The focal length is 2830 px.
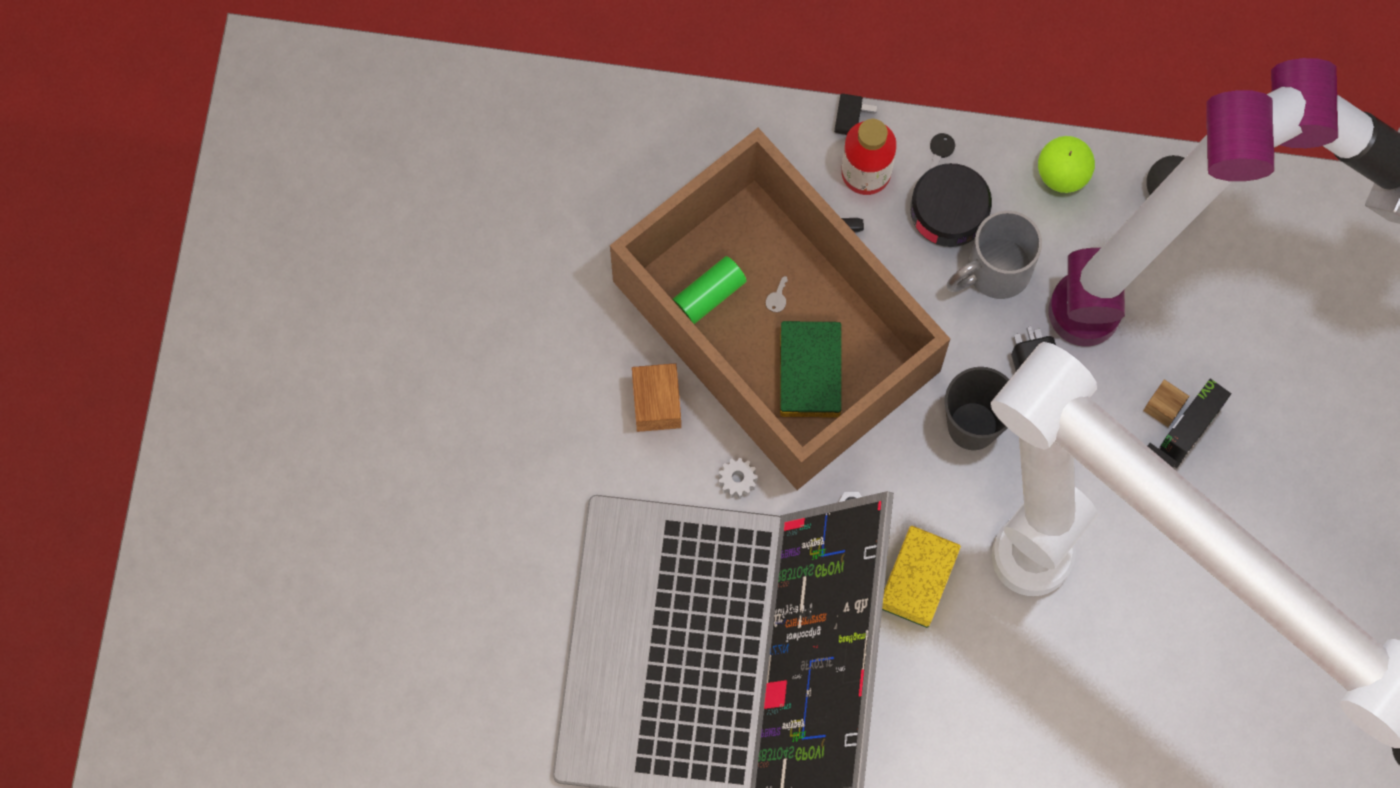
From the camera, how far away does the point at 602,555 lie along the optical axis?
9.565ft

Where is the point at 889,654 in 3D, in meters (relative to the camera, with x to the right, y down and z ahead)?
(0.194, 0.267, 2.900)

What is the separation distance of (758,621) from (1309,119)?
0.782 m

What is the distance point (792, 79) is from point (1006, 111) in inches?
11.80

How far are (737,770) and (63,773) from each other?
118.9 centimetres

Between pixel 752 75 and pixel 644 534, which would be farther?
pixel 752 75

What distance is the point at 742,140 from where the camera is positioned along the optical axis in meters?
2.924

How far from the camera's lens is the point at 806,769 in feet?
9.105

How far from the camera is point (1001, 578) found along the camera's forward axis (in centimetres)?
290.9

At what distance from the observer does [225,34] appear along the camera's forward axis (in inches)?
121.42

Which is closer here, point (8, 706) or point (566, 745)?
point (566, 745)

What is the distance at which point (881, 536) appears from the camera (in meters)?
2.766

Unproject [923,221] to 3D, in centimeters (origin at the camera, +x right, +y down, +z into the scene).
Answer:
(23.6, -18.2, 299.2)

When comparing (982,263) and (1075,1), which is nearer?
(982,263)

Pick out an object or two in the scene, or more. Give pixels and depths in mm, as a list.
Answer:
- sponge (810, 369): 2953 mm
- bottle (868, 157): 2947 mm

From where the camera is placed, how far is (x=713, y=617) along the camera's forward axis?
289.7 centimetres

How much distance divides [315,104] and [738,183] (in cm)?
47.0

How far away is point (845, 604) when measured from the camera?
109.79 inches
